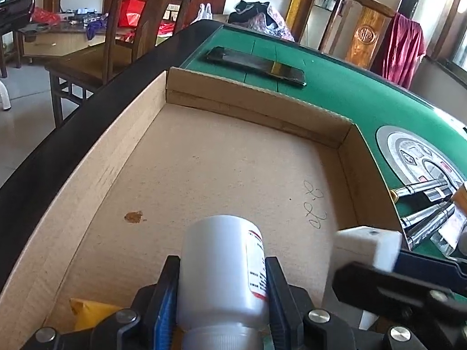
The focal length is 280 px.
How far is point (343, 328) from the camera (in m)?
0.069
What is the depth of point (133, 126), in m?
0.203
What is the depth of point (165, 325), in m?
0.080
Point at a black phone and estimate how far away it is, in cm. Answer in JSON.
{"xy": [256, 64], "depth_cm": 39.9}
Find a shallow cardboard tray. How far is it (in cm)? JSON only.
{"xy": [135, 138], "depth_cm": 20.8}
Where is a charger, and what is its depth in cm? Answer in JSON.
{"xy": [366, 249], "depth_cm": 10.2}
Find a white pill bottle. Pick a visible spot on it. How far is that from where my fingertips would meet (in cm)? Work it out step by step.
Where the fingertips would meet: at (221, 263), depth ~ 13.1 cm
White pill bottle: at (221, 274), depth ~ 9.2 cm
Forward = object depth - fingertip depth = 9.2 - 13.1 = -3.9 cm
Right of the fingertips ~ 0.0 cm
Down from the fingertips ~ -0.7 cm
Straight-line distance = sqrt(forward**2 + right**2 + down**2) = sqrt((-3.9)**2 + 0.0**2 + (-0.7)**2) = 4.0 cm
